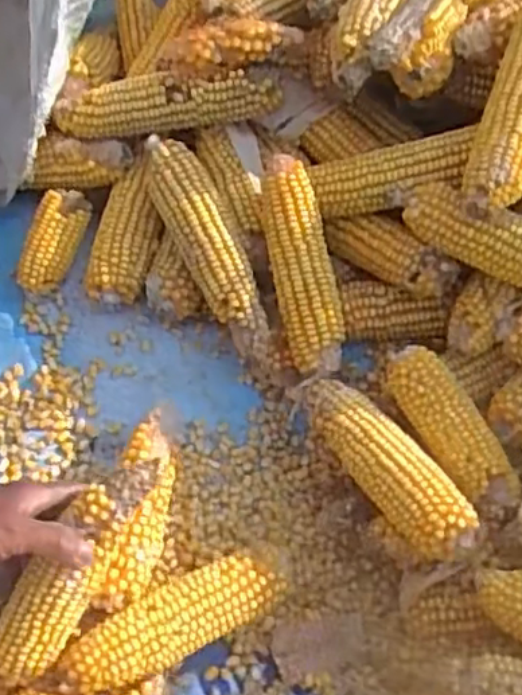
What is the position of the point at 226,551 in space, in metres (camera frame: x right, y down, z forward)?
(-0.025, 0.149, 0.604)

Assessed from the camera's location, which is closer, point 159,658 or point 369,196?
point 159,658

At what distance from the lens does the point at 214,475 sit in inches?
24.82

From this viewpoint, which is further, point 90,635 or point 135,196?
point 135,196

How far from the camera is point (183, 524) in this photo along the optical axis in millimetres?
615

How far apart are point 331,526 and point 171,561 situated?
0.119 metres

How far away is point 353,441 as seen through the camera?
55.8cm

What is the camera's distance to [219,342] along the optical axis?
2.153ft

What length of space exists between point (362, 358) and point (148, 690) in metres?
0.290

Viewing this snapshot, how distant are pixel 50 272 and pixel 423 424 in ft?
1.022

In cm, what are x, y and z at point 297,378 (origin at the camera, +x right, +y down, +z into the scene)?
(2.7, 2.3, 61.4)

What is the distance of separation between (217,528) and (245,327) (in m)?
0.151

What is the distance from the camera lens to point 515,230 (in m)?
0.546

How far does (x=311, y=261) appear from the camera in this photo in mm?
592

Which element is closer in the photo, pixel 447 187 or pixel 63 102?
pixel 447 187

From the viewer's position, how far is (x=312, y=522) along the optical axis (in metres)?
0.618

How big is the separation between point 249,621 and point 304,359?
18.7 centimetres

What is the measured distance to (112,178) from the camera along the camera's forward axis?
66.8 centimetres

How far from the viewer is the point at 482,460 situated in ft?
1.811

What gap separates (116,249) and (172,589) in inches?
10.18

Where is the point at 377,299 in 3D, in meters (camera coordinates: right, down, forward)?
(0.088, -0.037, 0.629)
